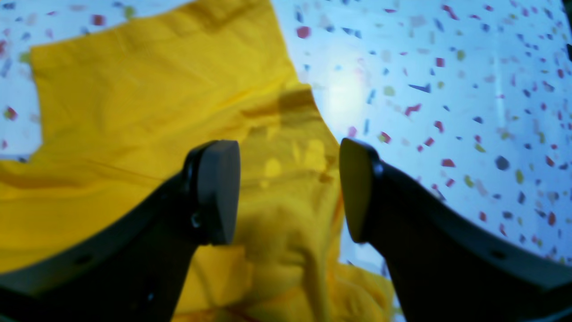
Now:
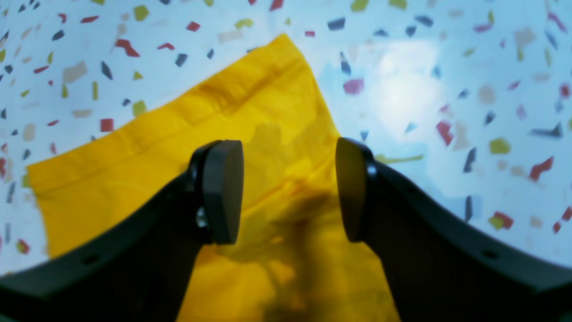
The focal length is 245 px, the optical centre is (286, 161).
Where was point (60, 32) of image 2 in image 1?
out of view
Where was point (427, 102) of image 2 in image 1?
[350, 53]
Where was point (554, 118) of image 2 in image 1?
[427, 79]
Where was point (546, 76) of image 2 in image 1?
[428, 50]
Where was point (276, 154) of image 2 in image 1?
[243, 69]
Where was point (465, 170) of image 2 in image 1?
[367, 102]
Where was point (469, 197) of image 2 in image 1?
[366, 119]
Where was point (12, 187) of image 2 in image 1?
[8, 63]
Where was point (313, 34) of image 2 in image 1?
out of view
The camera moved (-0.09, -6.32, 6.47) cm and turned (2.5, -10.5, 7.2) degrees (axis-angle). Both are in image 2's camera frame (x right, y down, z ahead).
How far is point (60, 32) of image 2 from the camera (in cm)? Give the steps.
Match in image 1: out of view, so can't triangulate
Estimated depth ~ 18.3 cm
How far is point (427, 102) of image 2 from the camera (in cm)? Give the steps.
Match in image 1: (350, 53)
Lens distortion: small
Without the rotation = (350, 53) rotated by (-2.5, 10.5, -7.2) degrees = (385, 49)
Disparity in y = 49 - 102 = -53 px
Pixels from centre = 49 - 161 = -112 px
Depth = (focal length * move down - pixels from centre * move ahead) / disparity = (245 * (-6.32) - (-112) * 6.47) / (-53) = (-1548.4 - (-724.64)) / (-53) = -823.76 / (-53) = 15.5 cm
